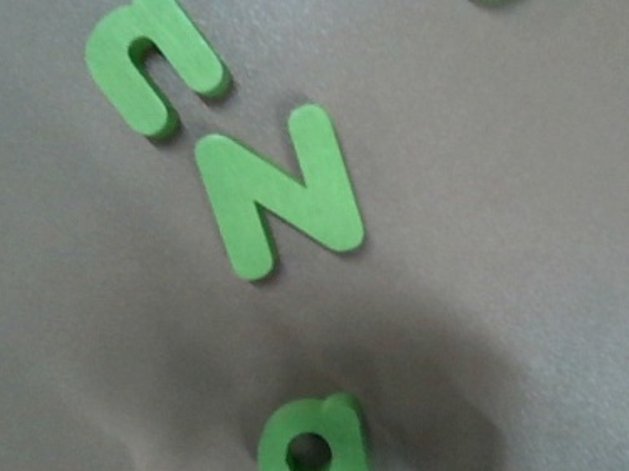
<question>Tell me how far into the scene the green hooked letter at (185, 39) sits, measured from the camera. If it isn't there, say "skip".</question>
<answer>13.8 cm</answer>
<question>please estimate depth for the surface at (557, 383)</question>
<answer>14.9 cm</answer>
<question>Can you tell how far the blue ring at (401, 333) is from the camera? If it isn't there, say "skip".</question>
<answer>skip</answer>
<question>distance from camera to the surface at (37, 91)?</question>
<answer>14.8 cm</answer>
